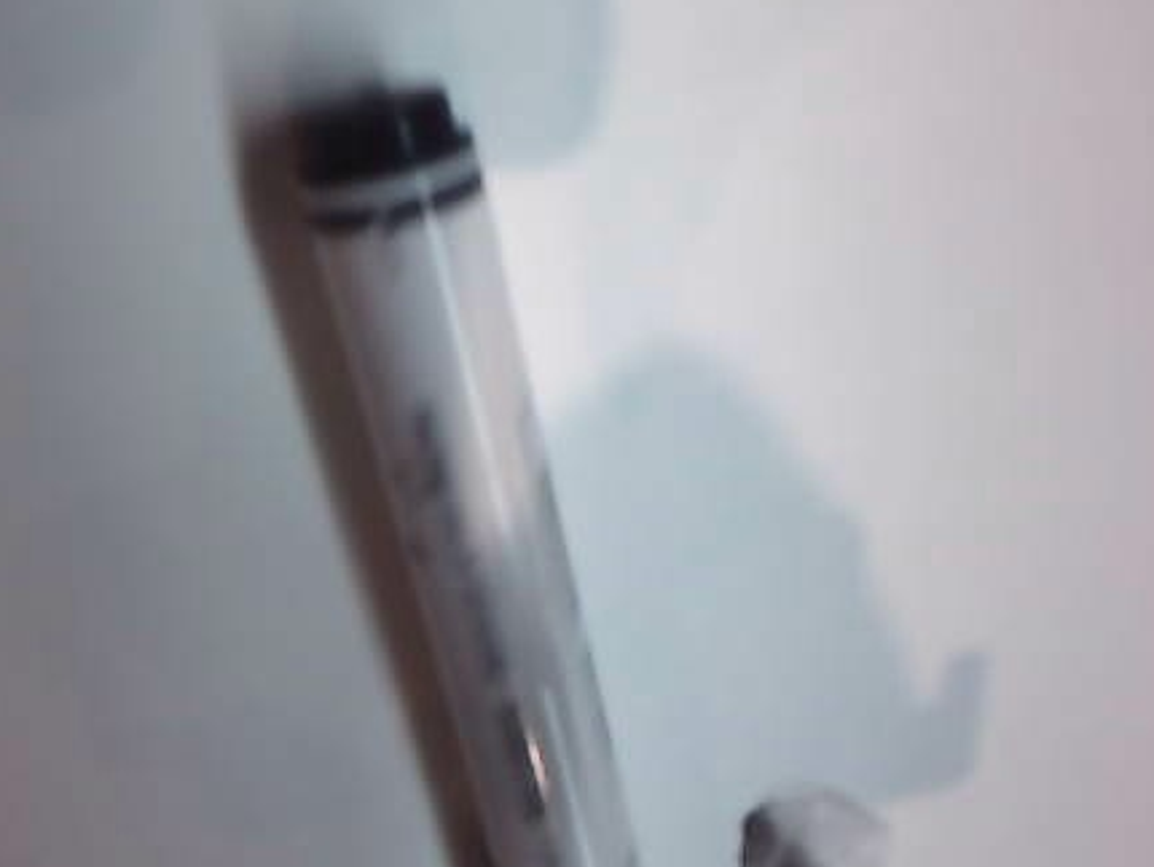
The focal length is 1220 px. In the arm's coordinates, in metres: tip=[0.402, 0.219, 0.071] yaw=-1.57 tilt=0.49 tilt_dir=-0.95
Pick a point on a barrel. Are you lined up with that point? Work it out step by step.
Barrel: pixel (460, 543)
Where the gripper would land: (274, 648)
Error right in the image ≈ 0.015 m
Error up in the image ≈ 0.013 m
Image right, in the arm's axes = (cos(yaw), sin(yaw)) = (cos(-1.57), sin(-1.57)) = (0.001, -1.000)
Image up, in the arm's axes = (-sin(yaw), cos(yaw)) = (1.000, 0.001)
Move = error right · image right + error up · image up = 0.015 · (0.001, -1.000) + 0.013 · (1.000, 0.001) = (0.013, -0.015) m
New position = tip + move = (0.402, 0.219) + (0.013, -0.015) = (0.415, 0.204) m
Length of the move = √(0.013² + (-0.015)²) = 0.01985 m
Lined up (within 0.02 m)? 0.01985 < 0.02, so yes
